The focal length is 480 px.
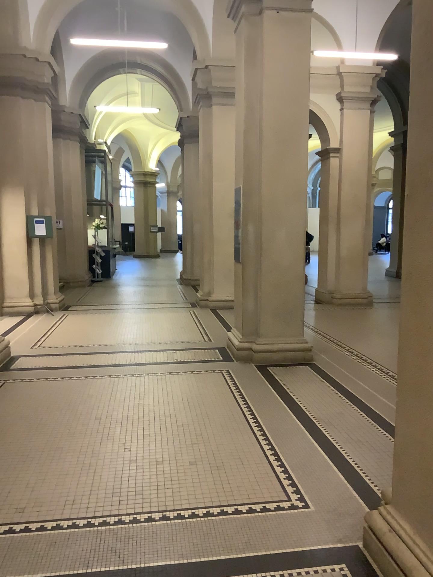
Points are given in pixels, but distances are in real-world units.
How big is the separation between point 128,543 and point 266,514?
744 millimetres

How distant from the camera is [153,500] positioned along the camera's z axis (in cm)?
274

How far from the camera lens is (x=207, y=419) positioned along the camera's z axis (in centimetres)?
392

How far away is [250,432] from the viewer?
3652mm

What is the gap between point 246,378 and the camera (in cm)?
497

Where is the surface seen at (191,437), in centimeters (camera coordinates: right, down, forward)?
(-18, 116, 357)

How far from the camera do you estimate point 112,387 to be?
15.3 ft

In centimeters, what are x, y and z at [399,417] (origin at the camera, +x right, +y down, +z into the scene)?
(83, 61, 217)

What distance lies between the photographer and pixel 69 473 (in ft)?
9.93

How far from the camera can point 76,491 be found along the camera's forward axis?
2.83m

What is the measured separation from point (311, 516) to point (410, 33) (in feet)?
7.88

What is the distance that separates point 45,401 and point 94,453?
3.96 ft

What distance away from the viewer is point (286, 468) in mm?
3090

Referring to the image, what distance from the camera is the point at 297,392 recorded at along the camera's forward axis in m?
4.55

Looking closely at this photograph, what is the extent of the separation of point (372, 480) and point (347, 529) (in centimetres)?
58

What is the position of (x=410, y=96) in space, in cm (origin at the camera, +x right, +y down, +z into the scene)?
(82, -78, 201)
